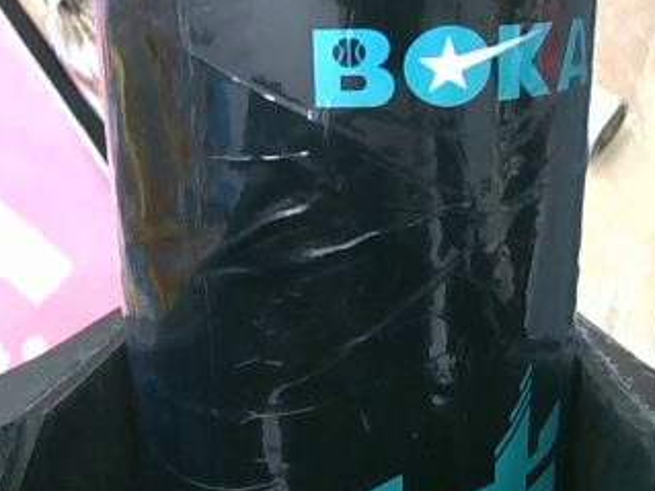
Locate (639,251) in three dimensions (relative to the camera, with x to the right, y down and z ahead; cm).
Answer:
(14.9, 0.3, 37.1)

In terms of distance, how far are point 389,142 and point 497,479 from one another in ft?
0.14

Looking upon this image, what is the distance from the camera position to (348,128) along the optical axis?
0.08 m

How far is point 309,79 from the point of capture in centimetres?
7.7

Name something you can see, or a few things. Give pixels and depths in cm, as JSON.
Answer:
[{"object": "black tube", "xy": [350, 202], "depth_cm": 8.0}]

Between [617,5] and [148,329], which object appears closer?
[148,329]

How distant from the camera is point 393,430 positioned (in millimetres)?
88

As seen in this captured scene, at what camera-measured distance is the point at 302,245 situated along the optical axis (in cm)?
8.2

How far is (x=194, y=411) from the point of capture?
9.5 cm

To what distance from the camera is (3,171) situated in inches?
16.91

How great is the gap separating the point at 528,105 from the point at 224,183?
0.107 feet

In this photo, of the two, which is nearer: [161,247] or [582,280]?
[161,247]

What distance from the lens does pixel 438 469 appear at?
0.09 meters

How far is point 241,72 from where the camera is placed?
7.8cm

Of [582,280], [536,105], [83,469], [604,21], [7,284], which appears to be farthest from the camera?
[604,21]

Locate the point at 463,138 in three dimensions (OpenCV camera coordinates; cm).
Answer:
(1.4, -1.1, 8.0)

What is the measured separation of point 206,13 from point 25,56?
16.71 inches
